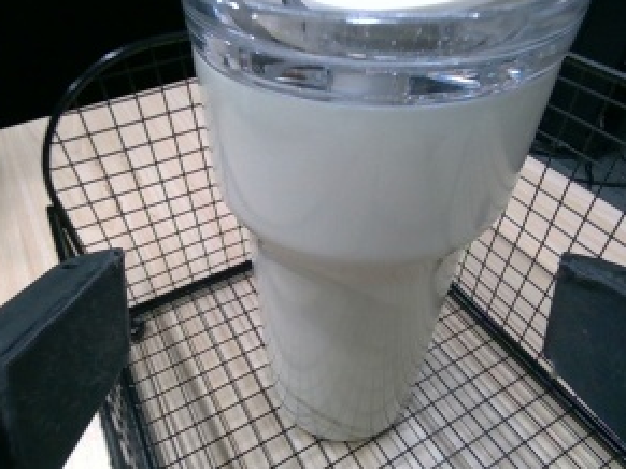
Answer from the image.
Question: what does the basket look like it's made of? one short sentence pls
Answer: It looks like black metal wire mesh.

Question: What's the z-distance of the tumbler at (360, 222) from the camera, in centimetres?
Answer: 11.5

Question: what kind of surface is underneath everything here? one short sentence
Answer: It's a light surface with a wood-grain look.

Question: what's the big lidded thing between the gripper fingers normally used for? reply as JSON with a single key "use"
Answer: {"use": "holding drinks"}

